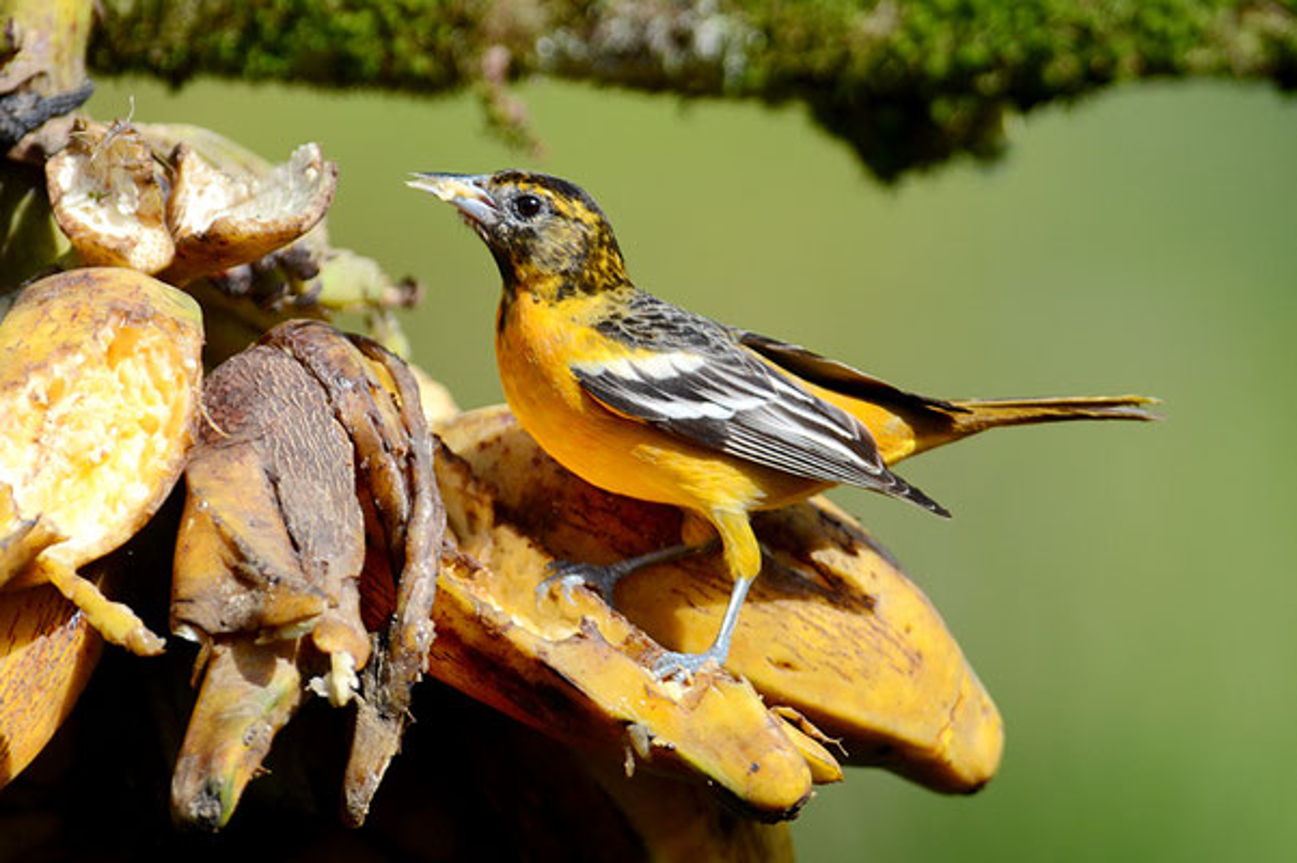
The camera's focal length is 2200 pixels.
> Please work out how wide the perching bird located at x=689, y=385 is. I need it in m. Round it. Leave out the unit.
0.07
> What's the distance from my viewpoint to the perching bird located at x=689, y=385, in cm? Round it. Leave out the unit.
50
